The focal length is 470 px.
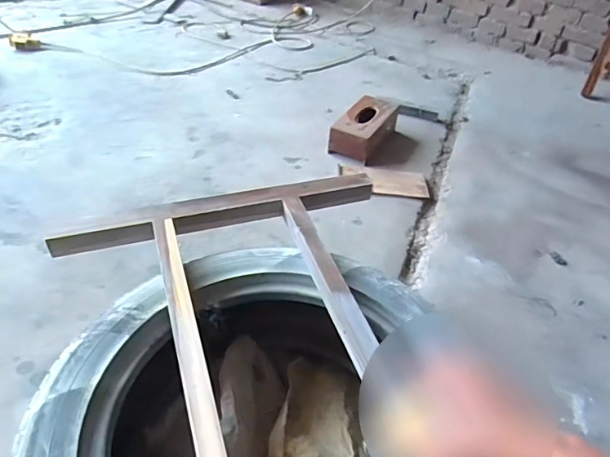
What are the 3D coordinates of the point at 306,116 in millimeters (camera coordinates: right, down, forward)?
(8, -379, 1587)

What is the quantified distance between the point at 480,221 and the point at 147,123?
3.472ft

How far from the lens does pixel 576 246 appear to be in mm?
1156

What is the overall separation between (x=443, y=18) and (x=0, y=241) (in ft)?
6.934

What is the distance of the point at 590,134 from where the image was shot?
5.353 feet

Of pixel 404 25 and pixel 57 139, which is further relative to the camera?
pixel 404 25

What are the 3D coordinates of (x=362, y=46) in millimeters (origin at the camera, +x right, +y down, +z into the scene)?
(268, -834, 2135)

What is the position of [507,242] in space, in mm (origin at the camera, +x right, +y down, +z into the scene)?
(522, 37, 1169)

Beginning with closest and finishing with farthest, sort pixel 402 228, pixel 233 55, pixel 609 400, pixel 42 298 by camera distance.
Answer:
pixel 609 400, pixel 42 298, pixel 402 228, pixel 233 55

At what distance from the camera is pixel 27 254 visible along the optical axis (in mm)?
1085

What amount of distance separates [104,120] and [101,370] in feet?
3.700

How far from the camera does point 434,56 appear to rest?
210.1 cm

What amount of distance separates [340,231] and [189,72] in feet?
3.514

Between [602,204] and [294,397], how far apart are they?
1078 millimetres

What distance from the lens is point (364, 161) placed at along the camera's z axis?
1.368m

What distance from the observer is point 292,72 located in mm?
1867

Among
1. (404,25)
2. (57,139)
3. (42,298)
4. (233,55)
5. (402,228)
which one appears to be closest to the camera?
(42,298)

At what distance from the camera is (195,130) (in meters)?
1.502

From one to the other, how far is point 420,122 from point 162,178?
0.862m

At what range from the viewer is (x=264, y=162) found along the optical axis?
1.373 meters

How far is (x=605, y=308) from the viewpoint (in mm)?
1021

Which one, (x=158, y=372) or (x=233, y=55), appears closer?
(x=158, y=372)

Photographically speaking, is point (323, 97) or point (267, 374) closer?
point (267, 374)
